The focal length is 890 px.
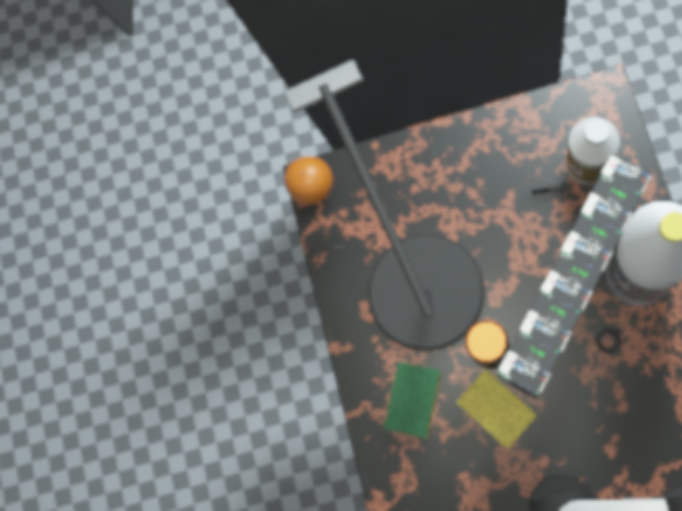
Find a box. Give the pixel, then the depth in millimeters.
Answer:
(574,276), 1010 millimeters

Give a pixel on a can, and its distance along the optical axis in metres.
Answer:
(486,343), 1.074 metres

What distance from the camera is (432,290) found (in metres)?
1.216

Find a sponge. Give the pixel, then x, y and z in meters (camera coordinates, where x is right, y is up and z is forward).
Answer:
(411, 399), at (0.094, -0.190, 1.188)

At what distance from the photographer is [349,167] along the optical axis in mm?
1291

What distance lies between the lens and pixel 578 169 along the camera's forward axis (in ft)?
3.821

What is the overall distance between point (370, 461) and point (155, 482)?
3.441ft

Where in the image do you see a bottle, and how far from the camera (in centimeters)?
(591, 149), 110.2 centimeters

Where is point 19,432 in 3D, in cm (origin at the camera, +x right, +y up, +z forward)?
(-74.0, -40.9, 221.2)

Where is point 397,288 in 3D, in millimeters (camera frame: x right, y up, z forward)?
(78, -45, 1227)

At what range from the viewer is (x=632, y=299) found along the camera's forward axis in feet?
3.712

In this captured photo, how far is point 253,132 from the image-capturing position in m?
2.236

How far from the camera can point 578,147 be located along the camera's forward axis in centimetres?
111.4

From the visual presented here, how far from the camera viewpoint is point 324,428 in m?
2.068

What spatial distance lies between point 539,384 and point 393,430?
0.257 metres

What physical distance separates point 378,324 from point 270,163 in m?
1.061

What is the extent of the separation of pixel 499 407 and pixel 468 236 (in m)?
0.241

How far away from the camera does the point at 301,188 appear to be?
1.239 metres
